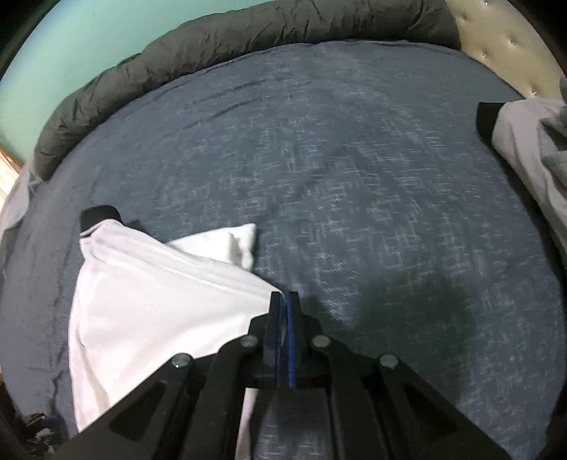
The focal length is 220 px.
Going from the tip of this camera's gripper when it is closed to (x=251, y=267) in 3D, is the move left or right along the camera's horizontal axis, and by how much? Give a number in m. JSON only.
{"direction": "left", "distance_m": 0.028}

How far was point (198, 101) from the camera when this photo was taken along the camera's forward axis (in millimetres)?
422

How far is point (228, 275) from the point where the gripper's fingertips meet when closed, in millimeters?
59

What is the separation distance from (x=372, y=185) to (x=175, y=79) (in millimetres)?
783

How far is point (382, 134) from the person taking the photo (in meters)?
0.244

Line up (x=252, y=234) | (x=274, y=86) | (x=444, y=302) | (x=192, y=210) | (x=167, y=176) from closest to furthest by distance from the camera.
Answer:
(x=444, y=302)
(x=252, y=234)
(x=192, y=210)
(x=167, y=176)
(x=274, y=86)

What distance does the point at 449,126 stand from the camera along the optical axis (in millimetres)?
230

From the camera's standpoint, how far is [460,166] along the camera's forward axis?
0.194 metres

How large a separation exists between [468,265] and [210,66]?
32.97 inches

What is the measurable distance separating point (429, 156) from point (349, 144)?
0.346ft

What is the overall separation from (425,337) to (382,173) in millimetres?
168

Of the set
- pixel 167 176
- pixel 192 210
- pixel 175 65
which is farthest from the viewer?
pixel 175 65

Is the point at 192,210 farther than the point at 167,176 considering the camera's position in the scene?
No

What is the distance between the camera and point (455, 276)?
0.142 meters

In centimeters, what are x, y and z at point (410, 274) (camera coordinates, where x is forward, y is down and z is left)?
(15.5, 3.1, -10.4)

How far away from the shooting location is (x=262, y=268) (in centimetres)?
18.4

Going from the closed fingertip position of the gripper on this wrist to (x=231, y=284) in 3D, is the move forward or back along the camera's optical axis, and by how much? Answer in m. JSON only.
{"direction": "forward", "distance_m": 0.034}

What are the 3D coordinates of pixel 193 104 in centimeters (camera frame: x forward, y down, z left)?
(41.9, -31.9, 21.3)

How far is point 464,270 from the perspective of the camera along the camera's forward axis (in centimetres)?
14.2

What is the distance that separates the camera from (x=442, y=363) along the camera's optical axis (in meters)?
0.112

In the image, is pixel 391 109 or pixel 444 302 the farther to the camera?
pixel 391 109

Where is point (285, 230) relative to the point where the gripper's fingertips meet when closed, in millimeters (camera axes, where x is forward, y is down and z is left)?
(69, -42, -1)

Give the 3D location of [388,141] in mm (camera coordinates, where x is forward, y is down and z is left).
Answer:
(235, -123, -136)

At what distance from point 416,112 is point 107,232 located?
48.2 cm

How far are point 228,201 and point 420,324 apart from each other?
8.67 inches

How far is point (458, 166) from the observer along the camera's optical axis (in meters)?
0.195

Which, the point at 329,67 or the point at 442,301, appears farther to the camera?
the point at 329,67
